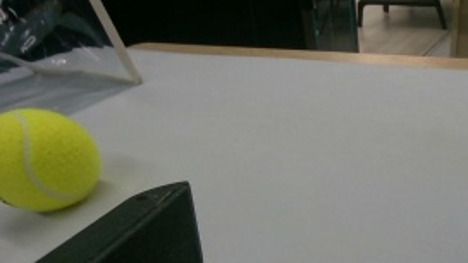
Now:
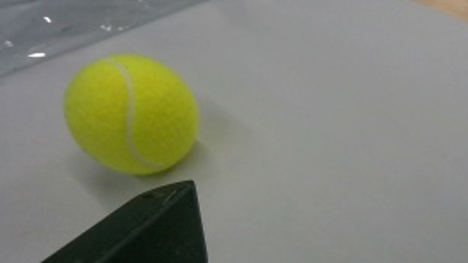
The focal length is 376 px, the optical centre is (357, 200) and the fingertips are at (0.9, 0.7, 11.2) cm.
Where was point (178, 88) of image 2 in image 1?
[73, 126]
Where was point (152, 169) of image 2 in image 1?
[57, 198]
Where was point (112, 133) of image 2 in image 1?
[11, 165]
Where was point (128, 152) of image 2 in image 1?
[29, 181]
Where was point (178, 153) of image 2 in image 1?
[81, 181]
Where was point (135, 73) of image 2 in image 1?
[29, 115]
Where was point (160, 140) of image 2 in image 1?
[59, 166]
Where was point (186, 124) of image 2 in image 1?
[85, 153]
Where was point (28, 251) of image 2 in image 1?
out of view
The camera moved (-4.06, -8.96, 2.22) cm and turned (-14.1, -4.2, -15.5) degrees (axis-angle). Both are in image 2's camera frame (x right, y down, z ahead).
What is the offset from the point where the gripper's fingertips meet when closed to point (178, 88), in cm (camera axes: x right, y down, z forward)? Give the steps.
Same point in image 1: (73, 126)
Lens distortion: small
Without the rotation = (73, 126) rotated by (14.1, 4.2, 15.5) degrees = (130, -46)
Disparity in y = -46 − 88 = -134 px
Pixels from centre = -46 − 200 = -246 px
Depth = (focal length × move down − pixels from centre × move ahead) / disparity = (376 × (-8.96) − (-246) × 2.22) / (-134) = (-3368.96 − (-546.12)) / (-134) = -2822.84 / (-134) = 21.1 cm
Right of the camera = (x − centre x) × depth / focal length = (178 − 357) × 21.1 / 376 = -10.0 cm
Down from the camera = (y − centre y) × depth / focal length = (88 − 200) × 21.1 / 376 = -6.3 cm
Offset = (right, down, depth) − fingertips = (-10.0, -6.3, 21.1) − (0.9, 0.7, 11.2) = (-10.9, -7.0, 9.9) cm
Is that point where the fingertips would close? no
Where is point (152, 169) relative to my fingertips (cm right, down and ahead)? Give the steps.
Same point in image 1: (57, 198)
Lens distortion: small
Without the rotation = (57, 198) rotated by (14.1, 4.2, 15.5) degrees = (108, 29)
Disparity in y = 29 − 169 = -140 px
Pixels from centre = 29 − 200 = -171 px
Depth = (focal length × move down − pixels from centre × move ahead) / disparity = (376 × (-8.96) − (-171) × 2.22) / (-140) = (-3368.96 − (-379.62)) / (-140) = -2989.34 / (-140) = 21.4 cm
Right of the camera = (x − centre x) × depth / focal length = (152 − 357) × 21.4 / 376 = -11.7 cm
Down from the camera = (y − centre y) × depth / focal length = (169 − 200) × 21.4 / 376 = -1.8 cm
Offset = (right, down, depth) − fingertips = (-11.7, -1.8, 21.4) − (0.9, 0.7, 11.2) = (-12.6, -2.5, 10.2) cm
Is that point where the fingertips would close? no
